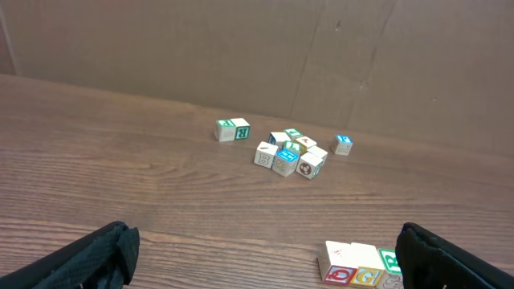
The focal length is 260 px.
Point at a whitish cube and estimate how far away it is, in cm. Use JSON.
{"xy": [286, 159], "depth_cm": 41.7}
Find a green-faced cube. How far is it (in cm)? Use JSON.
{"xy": [226, 127], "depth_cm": 47.6}
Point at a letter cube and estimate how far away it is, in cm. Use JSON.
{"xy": [267, 148], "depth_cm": 43.5}
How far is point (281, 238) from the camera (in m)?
0.317
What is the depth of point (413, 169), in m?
0.541
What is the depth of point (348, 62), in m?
0.582
